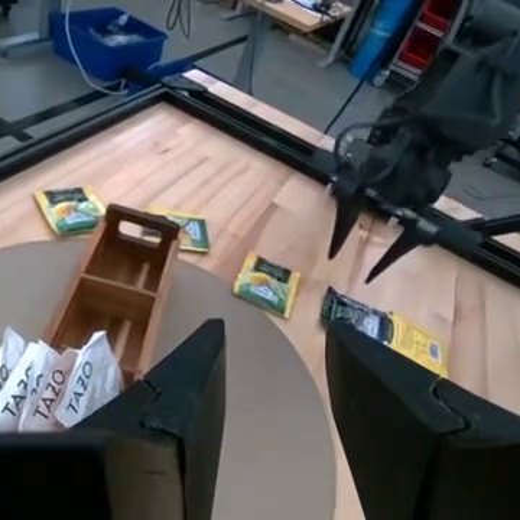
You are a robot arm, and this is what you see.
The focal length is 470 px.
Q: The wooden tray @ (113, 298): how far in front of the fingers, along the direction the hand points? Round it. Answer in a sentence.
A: For the fingertips to be even with the wooden tray @ (113, 298), the arm must advance 26 cm.
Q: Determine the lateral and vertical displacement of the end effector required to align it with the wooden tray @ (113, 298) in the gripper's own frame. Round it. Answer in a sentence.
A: Aligning the claw with the wooden tray @ (113, 298) in gripper coordinates takes 11 cm left and 11 cm down.
